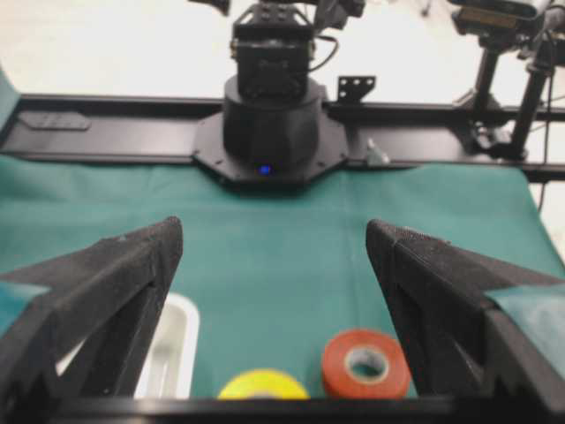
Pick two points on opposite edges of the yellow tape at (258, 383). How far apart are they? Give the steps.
Physical size ≈ 5.8 cm
Edge pixels: (227, 384), (299, 384)
Size in pixels = 299 − 227 = 72 px
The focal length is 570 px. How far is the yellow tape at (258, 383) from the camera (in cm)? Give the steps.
Distance from the camera = focal length × physical size / size in pixels = 570 × 5.8 / 72 = 45.9 cm
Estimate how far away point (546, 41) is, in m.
0.716
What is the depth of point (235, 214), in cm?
66.7
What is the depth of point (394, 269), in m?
0.154
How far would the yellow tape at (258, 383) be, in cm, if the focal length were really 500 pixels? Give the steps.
Distance from the camera = focal length × physical size / size in pixels = 500 × 5.8 / 72 = 40.3 cm
